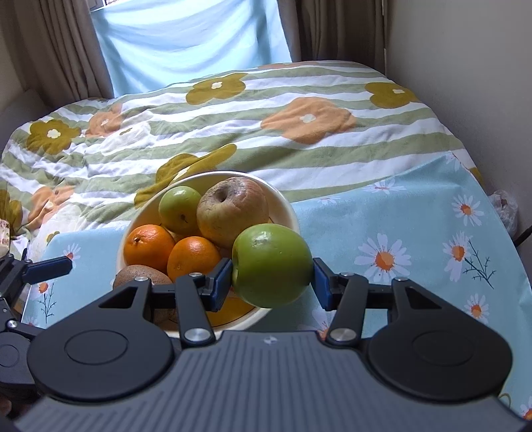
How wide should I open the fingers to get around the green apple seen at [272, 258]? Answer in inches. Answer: The green apple seen at [272, 258] is approximately 1.7 in in width.
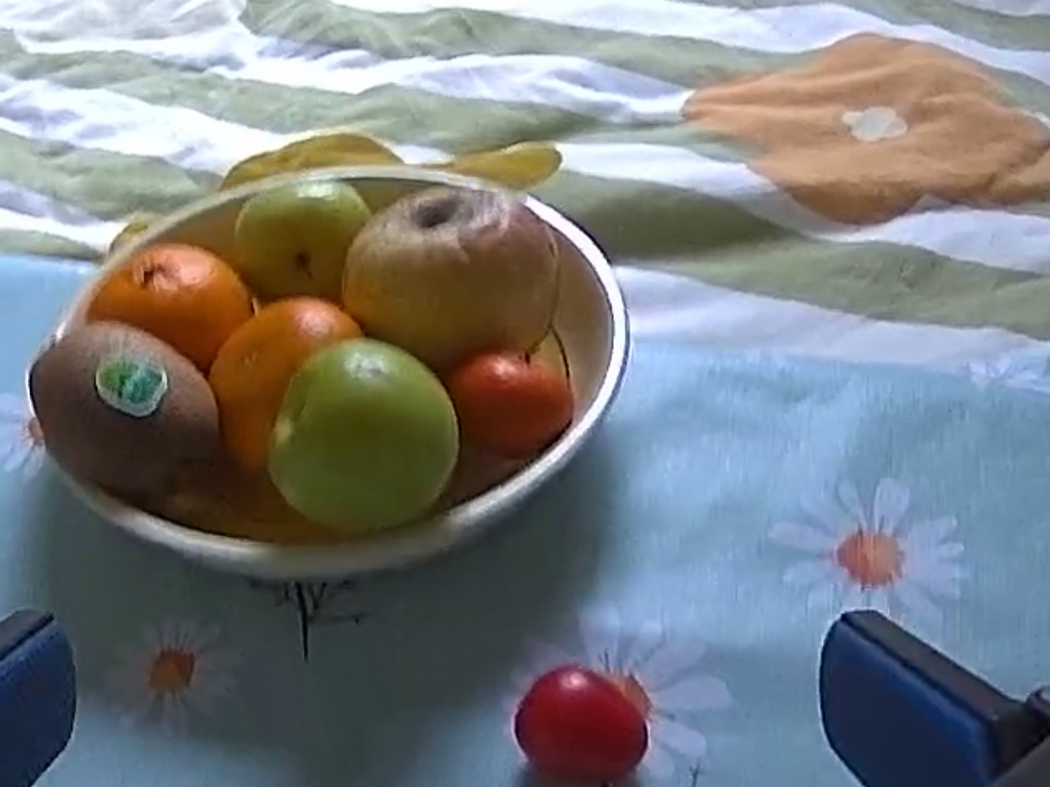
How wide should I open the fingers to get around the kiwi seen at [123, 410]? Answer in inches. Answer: The kiwi seen at [123, 410] is approximately 2.1 in in width.
